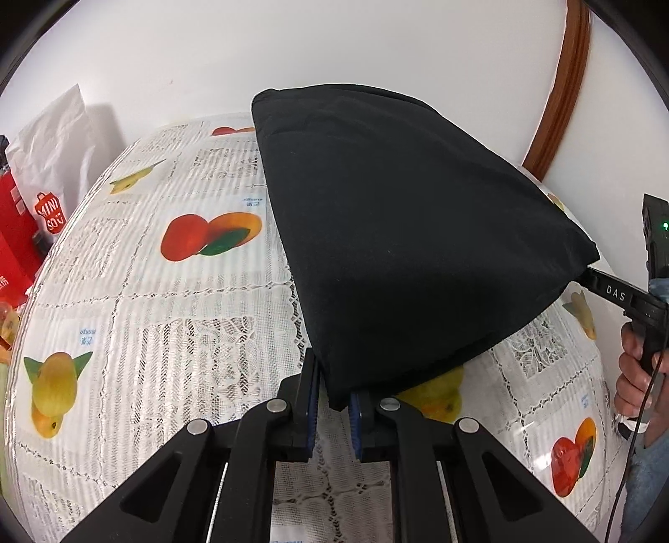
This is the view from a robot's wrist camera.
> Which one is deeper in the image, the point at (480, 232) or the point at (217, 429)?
The point at (480, 232) is the farther one.
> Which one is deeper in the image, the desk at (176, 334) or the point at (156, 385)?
The desk at (176, 334) is the farther one.
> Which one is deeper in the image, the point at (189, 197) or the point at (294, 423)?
The point at (189, 197) is the farther one.
